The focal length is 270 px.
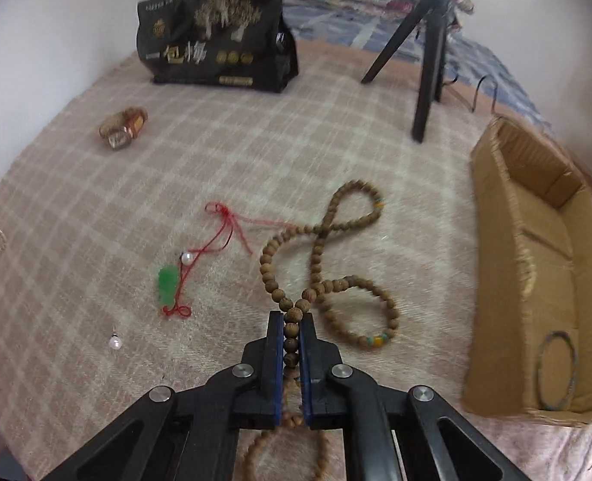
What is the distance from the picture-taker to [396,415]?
0.201 ft

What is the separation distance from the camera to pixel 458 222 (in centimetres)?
19.4

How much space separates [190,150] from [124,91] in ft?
0.827

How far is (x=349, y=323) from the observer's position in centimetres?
15.3

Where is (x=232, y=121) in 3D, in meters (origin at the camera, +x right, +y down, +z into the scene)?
(-0.065, -0.125, 0.253)

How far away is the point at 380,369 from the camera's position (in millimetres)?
139

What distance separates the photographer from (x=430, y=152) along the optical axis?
0.241m

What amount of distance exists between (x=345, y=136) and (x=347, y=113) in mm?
46

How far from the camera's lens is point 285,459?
11.1 cm

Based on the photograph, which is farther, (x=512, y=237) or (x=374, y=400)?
(x=512, y=237)

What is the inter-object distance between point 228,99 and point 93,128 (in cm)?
20.1

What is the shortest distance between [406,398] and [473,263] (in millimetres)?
155

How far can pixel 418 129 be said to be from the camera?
25.3cm

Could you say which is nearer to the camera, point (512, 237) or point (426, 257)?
point (512, 237)

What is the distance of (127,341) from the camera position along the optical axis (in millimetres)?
141

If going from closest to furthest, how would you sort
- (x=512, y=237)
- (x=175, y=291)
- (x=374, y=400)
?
1. (x=374, y=400)
2. (x=512, y=237)
3. (x=175, y=291)

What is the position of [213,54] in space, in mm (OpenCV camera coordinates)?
(-101, -237, 263)

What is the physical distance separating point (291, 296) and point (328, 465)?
0.354 ft

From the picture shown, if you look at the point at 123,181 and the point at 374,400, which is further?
the point at 123,181

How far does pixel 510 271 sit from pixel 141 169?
305 mm

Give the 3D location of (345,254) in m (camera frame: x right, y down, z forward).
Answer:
(0.033, 0.009, 0.177)

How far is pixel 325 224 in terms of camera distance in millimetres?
184

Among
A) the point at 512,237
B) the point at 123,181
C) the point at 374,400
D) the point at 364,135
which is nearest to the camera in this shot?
the point at 374,400
